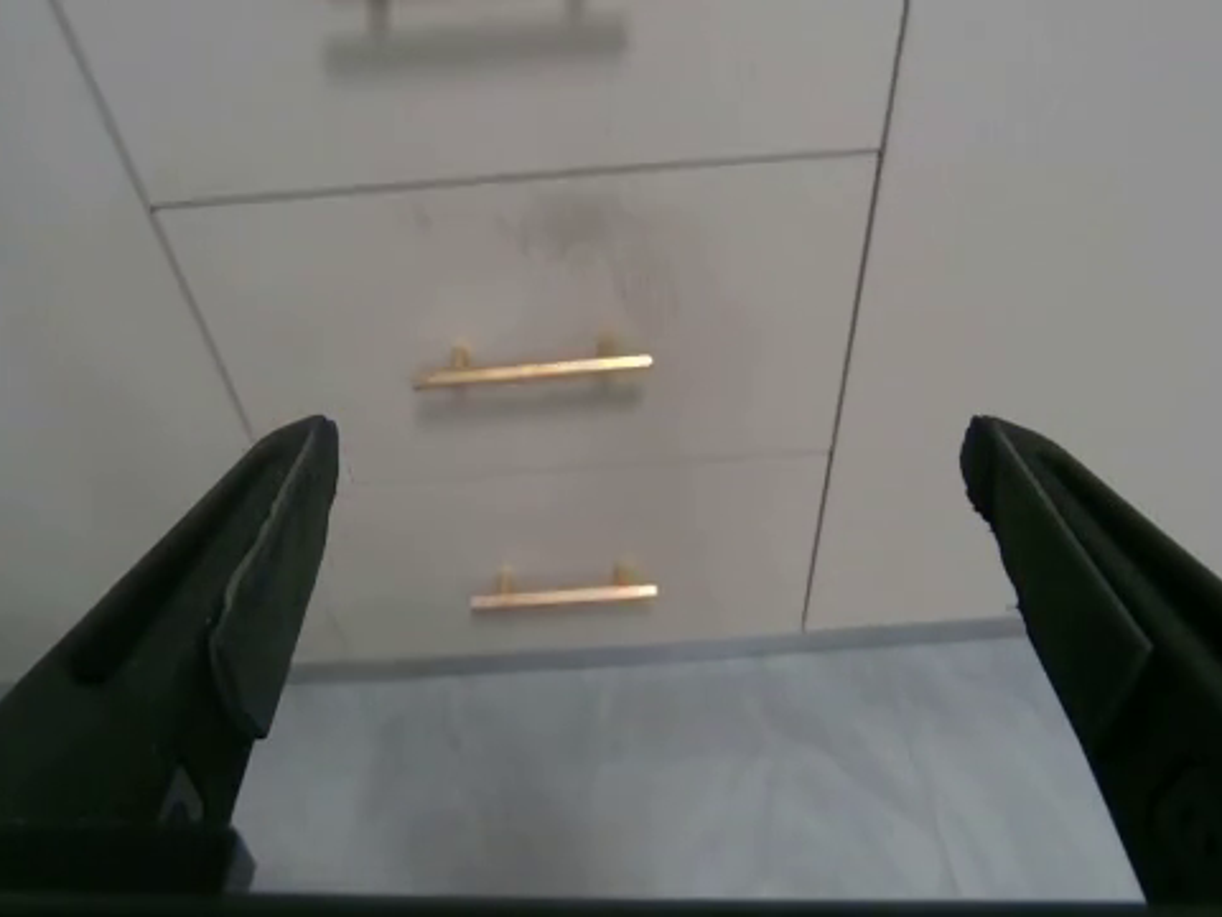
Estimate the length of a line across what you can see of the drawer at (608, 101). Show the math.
True span ≈ 39.2 cm
Edges: (108, 101), (884, 101)
Span in pixels = 884 - 108 = 776 px
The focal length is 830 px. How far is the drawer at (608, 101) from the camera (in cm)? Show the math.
Distance = focal length * true span / span in pixels = 830 * 39.2 / 776 = 41.9 cm
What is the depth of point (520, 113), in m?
0.424
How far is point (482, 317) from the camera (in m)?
0.512
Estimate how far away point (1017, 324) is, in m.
0.540
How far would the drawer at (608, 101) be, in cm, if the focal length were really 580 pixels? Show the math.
Distance = focal length * true span / span in pixels = 580 * 39.2 / 776 = 29.3 cm
